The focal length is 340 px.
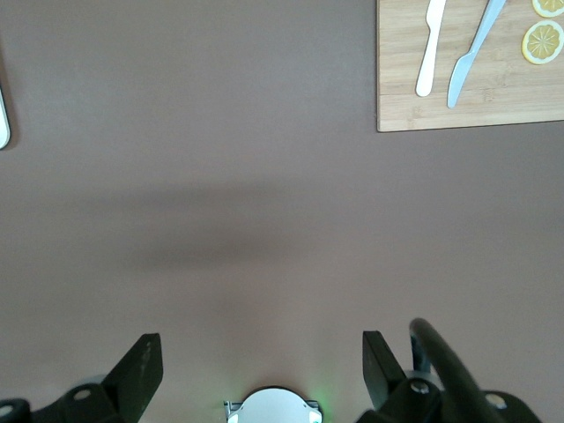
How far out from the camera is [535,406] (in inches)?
26.40

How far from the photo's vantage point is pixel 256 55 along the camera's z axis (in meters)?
0.522

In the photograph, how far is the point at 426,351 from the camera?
0.114 metres

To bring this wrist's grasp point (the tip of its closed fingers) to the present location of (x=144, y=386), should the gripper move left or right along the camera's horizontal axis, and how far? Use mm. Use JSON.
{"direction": "left", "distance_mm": 43}

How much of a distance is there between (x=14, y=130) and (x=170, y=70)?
0.280m

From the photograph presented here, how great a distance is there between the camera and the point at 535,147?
548 mm

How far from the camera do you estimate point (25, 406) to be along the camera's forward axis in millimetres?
101

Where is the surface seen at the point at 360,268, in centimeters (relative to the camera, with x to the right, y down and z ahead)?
(13.5, 9.8, 60.3)

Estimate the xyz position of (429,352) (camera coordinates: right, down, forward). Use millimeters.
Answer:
(48, 46, 113)

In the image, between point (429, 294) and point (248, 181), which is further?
point (429, 294)

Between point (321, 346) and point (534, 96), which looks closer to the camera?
point (534, 96)

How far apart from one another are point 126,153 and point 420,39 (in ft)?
1.622

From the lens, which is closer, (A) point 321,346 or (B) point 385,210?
(B) point 385,210

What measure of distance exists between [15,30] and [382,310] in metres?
0.753

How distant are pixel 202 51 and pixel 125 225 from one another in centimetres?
31.5

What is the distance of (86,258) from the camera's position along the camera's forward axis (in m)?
0.605

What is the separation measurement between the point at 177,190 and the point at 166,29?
24.9 cm

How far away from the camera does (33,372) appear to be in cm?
66.3

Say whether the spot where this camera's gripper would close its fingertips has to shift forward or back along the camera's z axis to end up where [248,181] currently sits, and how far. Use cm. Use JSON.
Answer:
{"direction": "forward", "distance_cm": 40.5}

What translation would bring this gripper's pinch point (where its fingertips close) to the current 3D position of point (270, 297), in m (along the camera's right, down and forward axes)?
(-0.015, 0.094, 0.455)

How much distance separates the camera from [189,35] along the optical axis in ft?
1.692

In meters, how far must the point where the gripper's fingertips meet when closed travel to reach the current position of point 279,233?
0.427

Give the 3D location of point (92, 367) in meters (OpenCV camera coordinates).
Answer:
(-0.373, 0.301, 0.659)

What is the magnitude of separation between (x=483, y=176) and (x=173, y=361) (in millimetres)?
652

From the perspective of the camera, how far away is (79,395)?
0.335 ft
